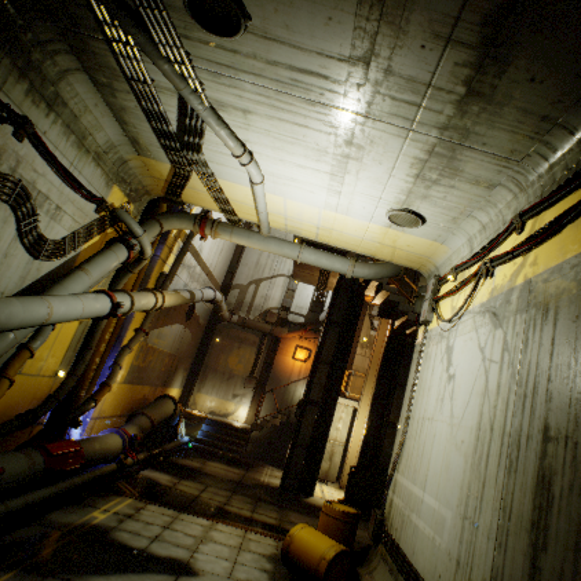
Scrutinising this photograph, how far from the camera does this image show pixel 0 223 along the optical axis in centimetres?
777

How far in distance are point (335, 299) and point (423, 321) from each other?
6.82m

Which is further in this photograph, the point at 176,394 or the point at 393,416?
the point at 176,394

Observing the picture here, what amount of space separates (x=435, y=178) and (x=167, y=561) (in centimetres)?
783

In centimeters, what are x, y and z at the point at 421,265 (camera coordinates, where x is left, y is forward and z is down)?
(-356, 1150, -70)

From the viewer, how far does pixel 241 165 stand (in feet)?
28.3

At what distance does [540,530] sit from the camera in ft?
14.1

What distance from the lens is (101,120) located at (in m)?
9.12

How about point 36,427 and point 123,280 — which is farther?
point 123,280

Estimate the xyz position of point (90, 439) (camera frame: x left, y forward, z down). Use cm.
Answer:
(474, 1153, 354)

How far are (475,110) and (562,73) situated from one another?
3.83 feet

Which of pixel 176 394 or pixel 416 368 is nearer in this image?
pixel 416 368

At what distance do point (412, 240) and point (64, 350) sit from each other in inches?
336

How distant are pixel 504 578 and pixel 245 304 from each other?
20.1 metres

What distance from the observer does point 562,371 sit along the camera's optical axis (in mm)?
4543

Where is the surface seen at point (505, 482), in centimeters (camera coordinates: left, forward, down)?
(-258, 518, 228)

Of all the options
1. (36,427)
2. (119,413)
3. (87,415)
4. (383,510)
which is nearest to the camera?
(383,510)

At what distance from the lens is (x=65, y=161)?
8766 millimetres

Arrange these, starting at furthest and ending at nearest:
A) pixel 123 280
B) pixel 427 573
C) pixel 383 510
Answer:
1. pixel 123 280
2. pixel 383 510
3. pixel 427 573

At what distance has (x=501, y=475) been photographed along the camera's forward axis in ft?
17.5

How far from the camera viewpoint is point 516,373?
5.55 m

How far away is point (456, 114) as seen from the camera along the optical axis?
5.74 meters

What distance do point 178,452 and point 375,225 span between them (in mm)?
11939
